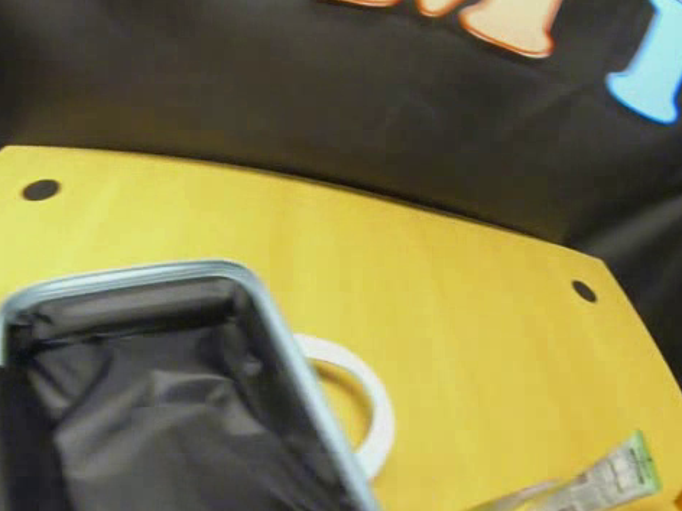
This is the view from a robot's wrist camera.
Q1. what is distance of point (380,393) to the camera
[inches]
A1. 13.6 inches or so.

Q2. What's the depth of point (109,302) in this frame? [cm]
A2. 33.1 centimetres, roughly.

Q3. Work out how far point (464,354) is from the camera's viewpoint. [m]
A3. Approximately 0.485 metres.

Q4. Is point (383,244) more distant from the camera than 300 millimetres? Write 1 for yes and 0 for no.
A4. 1

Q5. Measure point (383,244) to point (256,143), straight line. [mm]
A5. ~238 millimetres

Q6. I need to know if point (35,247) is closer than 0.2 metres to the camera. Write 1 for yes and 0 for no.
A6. 0

